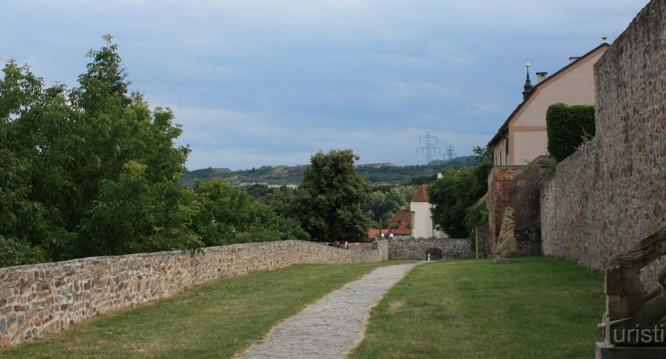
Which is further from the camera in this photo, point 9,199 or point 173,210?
point 173,210

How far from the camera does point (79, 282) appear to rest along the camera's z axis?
12.5m

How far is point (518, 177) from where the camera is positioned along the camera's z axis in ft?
111

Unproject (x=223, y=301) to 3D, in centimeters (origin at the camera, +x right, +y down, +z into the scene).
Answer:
(-221, 247, 1568)

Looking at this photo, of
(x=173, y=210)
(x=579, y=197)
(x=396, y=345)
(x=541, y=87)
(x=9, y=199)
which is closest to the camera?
(x=396, y=345)

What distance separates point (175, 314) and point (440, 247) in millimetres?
47118

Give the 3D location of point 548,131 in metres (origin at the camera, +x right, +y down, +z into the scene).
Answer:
(9.18, -2.06, 32.24)

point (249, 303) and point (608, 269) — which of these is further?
point (249, 303)

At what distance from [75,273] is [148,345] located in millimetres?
2746

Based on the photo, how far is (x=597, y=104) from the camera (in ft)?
57.8

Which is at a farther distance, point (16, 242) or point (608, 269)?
point (16, 242)

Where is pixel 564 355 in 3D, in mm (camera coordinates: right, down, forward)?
(2557, 1948, 8456)

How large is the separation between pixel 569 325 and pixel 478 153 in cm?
5371

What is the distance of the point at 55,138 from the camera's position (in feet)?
56.1

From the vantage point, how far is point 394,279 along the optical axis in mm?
21035

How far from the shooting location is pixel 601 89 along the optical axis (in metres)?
17.0

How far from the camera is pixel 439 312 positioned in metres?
12.7

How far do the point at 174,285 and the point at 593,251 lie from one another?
34.3 ft

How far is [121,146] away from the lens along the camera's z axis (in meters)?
17.5

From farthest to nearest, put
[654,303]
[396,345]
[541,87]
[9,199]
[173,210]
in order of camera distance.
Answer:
[541,87]
[173,210]
[9,199]
[396,345]
[654,303]

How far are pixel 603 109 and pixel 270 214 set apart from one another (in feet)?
76.5

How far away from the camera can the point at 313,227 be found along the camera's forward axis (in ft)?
173

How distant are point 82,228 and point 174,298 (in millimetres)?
2431
